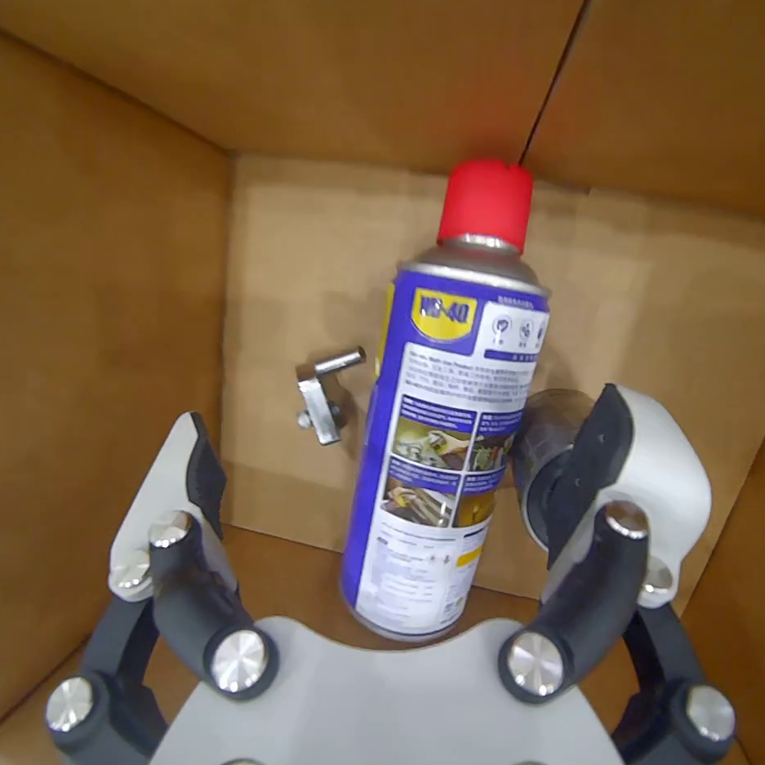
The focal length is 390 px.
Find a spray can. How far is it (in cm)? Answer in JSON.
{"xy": [451, 418], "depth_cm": 14.4}
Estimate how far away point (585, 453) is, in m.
0.093
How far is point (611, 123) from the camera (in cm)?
11.1
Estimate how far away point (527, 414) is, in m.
0.177
